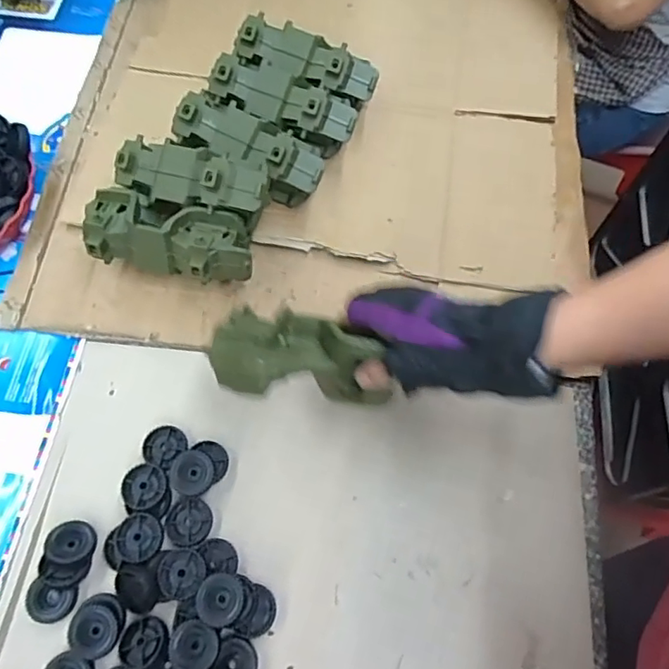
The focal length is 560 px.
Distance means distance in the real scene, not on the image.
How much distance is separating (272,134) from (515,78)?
1.190 feet

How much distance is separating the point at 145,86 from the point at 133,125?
67mm

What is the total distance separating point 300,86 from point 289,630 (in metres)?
0.60

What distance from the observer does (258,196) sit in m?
0.59

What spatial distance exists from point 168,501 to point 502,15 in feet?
2.68

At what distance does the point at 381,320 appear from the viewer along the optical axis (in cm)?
47.5

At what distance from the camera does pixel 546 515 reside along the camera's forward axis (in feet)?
1.84

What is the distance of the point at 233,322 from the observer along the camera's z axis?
1.698 ft

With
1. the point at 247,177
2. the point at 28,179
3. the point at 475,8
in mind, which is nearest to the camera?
the point at 247,177

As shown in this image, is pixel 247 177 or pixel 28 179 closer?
pixel 247 177

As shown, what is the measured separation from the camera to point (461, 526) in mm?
558

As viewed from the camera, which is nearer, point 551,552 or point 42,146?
point 551,552

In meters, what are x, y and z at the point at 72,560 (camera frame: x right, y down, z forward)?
(-0.242, 0.209, 0.521)

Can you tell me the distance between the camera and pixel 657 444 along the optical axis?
2.203 ft

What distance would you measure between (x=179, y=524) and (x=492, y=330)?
35.0 centimetres

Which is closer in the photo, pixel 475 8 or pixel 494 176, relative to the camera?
pixel 494 176

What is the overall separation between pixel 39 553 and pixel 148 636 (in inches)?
5.38

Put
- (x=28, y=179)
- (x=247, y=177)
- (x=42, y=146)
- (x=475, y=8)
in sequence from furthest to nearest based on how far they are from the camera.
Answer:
(x=475, y=8) > (x=42, y=146) > (x=28, y=179) > (x=247, y=177)

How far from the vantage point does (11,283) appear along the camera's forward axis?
0.66 m

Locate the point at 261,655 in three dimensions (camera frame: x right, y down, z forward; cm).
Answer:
(-6.6, 28.9, 50.7)

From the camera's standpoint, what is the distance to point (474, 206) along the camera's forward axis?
70.7cm

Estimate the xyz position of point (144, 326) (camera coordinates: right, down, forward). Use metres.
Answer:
(-0.215, -0.009, 0.637)

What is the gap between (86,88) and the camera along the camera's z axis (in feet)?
2.54
